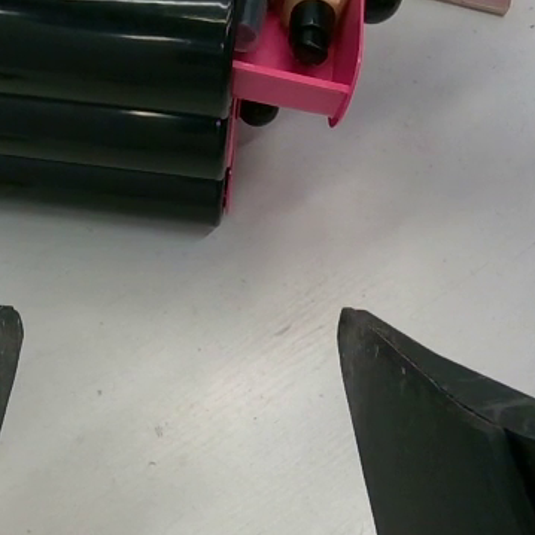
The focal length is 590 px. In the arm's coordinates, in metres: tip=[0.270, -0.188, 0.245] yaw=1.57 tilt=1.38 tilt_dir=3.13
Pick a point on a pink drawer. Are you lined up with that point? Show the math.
Pink drawer: pixel (306, 78)
Where the gripper would land if lowered straight down: (185, 463)
Gap right in the picture ≈ 0.057 m
Gap up in the picture ≈ 0.151 m
Picture right, in the arm's axes = (cos(yaw), sin(yaw)) = (cos(1.57), sin(1.57)) = (0.001, 1.000)
Picture up, in the arm's axes = (-sin(yaw), cos(yaw)) = (-1.000, 0.001)
Move = gap right × picture right + gap up × picture up = 0.057 × (0.001, 1.000) + 0.151 × (-1.000, 0.001) = (-0.151, 0.057) m
Goal = tip + move = (0.270, -0.188) + (-0.151, 0.057) = (0.119, -0.131) m
Distance to move = √((-0.151)² + 0.057²) = 0.161 m
Lined up (within 0.02 m)? 0.161 ≥ 0.02, so no
